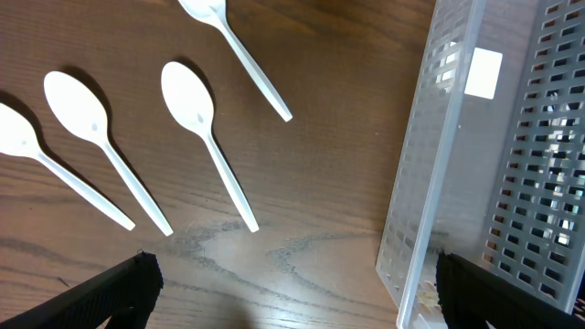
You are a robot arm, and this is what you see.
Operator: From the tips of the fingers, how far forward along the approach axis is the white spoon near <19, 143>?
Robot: Approximately 16.3 centimeters
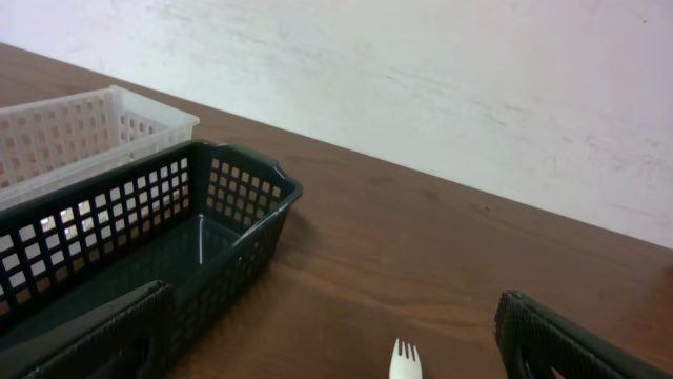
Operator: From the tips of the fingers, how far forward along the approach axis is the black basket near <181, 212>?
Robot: Approximately 23.7 centimeters
